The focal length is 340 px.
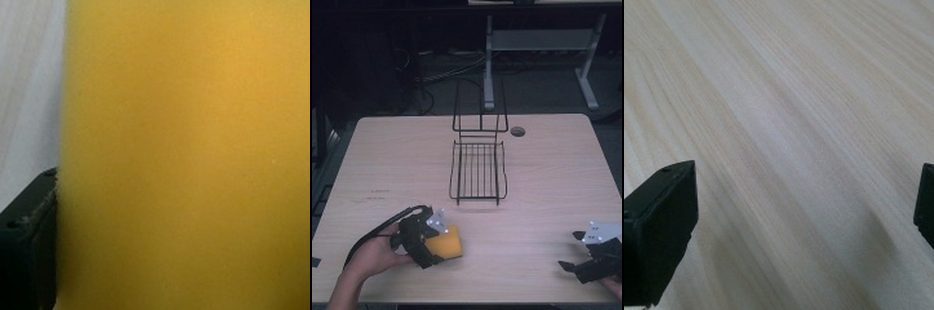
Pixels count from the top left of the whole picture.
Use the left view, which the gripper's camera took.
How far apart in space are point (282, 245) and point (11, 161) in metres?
0.104

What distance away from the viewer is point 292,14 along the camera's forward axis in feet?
0.228

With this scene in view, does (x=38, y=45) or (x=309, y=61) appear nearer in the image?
(x=309, y=61)

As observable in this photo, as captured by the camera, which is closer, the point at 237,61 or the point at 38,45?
the point at 237,61

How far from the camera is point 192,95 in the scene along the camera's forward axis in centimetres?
6.9

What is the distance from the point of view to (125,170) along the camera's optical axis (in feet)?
0.235

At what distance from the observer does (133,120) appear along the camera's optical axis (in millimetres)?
71

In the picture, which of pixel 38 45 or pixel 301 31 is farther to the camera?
pixel 38 45

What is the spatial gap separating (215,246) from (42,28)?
0.367ft

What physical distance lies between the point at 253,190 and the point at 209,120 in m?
0.017

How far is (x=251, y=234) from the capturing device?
7.1 centimetres

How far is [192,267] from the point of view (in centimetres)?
7.1

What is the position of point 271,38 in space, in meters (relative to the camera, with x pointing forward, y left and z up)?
(0.069, -0.024, 0.024)

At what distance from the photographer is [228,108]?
6.9 centimetres

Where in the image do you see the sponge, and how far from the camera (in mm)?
[208,164], 70 mm

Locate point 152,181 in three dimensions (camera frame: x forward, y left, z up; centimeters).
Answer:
(7.1, 0.1, -0.6)

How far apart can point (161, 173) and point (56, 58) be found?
0.087 metres

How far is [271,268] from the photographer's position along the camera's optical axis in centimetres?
7.1
